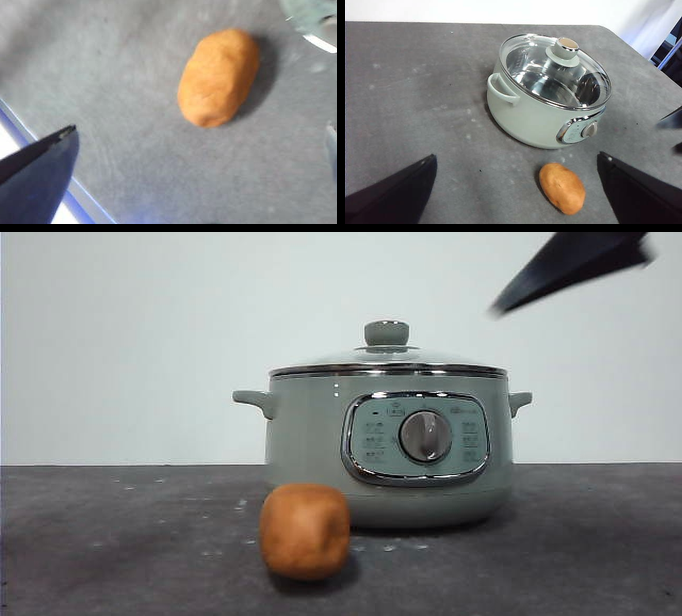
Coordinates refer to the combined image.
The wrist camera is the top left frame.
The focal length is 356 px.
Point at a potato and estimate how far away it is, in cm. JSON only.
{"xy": [219, 76], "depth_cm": 28.8}
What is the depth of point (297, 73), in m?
0.321
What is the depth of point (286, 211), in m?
0.285
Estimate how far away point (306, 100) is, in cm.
31.0
